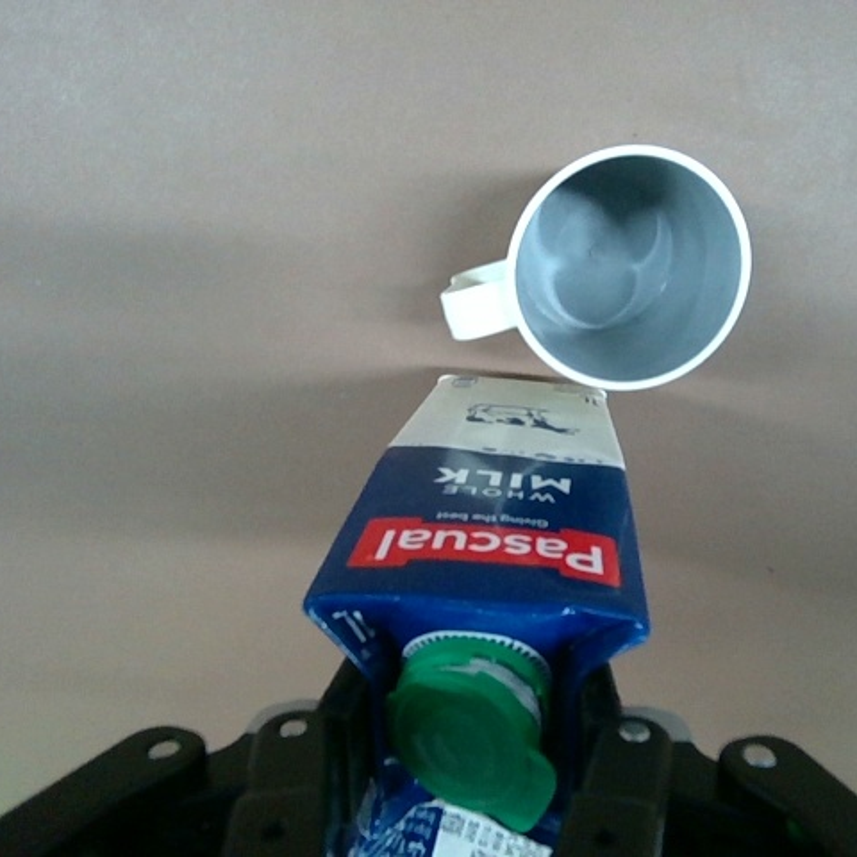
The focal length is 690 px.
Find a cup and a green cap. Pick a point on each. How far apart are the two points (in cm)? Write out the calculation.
Cup: at (622, 275), depth ~ 31.8 cm
Green cap: at (468, 697), depth ~ 12.3 cm
Gap across the image ~ 13.2 cm
Depth gap = 31.8 - 12.3 = 19.5 cm
Distance = sqrt(gap across the image**2 + depth gap**2) = sqrt(13.2**2 + 19.5**2) = 23.5 cm
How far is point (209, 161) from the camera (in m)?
0.30
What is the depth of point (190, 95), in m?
0.29
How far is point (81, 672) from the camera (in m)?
0.39
